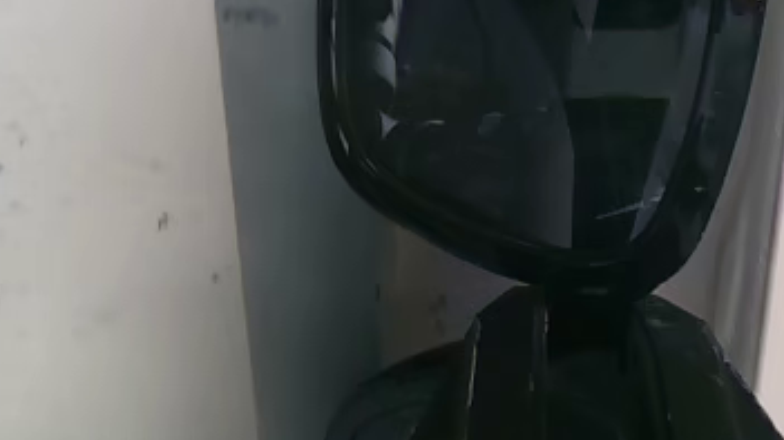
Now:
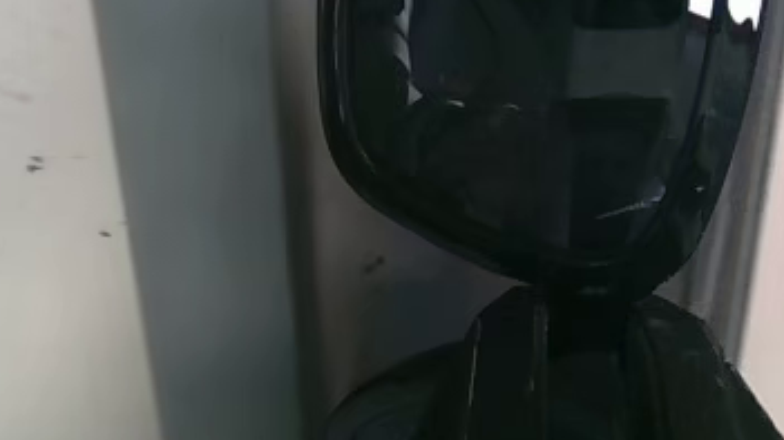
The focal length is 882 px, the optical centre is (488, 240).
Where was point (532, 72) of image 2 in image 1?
moved
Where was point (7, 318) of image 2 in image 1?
[133, 352]
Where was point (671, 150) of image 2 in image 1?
moved
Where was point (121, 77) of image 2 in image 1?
[252, 150]
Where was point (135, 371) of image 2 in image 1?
[234, 399]
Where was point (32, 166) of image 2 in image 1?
[160, 223]
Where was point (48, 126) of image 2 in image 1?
[174, 189]
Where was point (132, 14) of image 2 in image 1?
[264, 101]
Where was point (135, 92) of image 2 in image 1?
[262, 163]
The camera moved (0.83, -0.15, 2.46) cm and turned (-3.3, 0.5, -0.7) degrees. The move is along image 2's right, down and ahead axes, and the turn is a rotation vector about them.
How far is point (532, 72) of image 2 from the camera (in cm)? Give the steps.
Match in image 1: it moved, so can't triangulate
Depth: about 11.1 cm
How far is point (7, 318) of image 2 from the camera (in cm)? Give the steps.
Match in image 1: (133, 352)
Lens distortion: small
With the camera's turn undone = (133, 352) rotated by (3.3, -0.5, 0.7) degrees = (125, 297)
Disparity in x = 125 - 7 = 118 px
Pixels from centre = 125 - 488 = -363 px
Depth = (focal length * move right - pixels from centre * move ahead) / disparity = (882 * 0.83 - (-363) * 2.46) / 118 = (732.06 - (-892.98)) / 118 = 1625.04 / 118 = 13.8 cm
